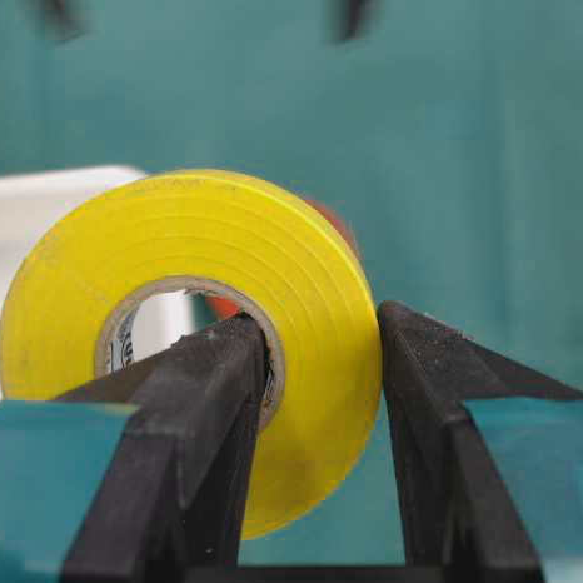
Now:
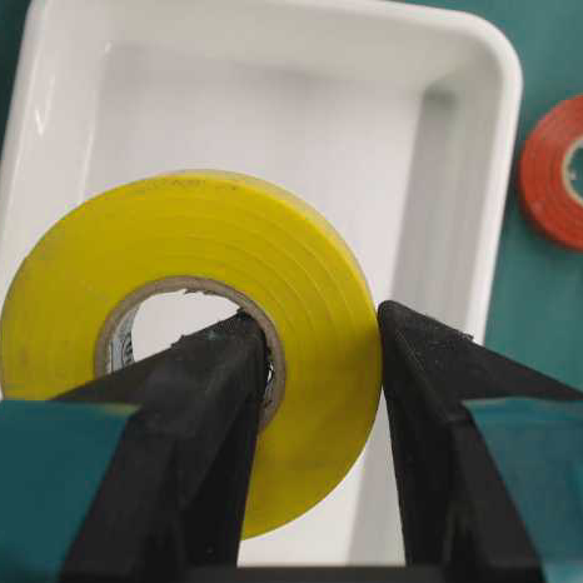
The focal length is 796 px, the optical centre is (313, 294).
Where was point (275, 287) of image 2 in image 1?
moved
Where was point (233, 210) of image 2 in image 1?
moved
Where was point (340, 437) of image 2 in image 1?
moved
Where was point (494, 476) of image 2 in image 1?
on the gripper
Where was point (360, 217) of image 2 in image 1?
hidden
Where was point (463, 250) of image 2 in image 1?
hidden
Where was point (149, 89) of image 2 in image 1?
out of view
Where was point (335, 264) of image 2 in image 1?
moved
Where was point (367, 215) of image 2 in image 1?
hidden
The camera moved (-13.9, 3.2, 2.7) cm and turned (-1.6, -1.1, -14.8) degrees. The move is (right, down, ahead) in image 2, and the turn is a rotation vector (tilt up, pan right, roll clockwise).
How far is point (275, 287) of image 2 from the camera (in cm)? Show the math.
In image 1: it moved, so can't triangulate
Depth by eye ≈ 14.7 cm
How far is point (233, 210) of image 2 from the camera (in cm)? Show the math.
In image 1: it moved, so can't triangulate
Depth by eye ≈ 14.3 cm
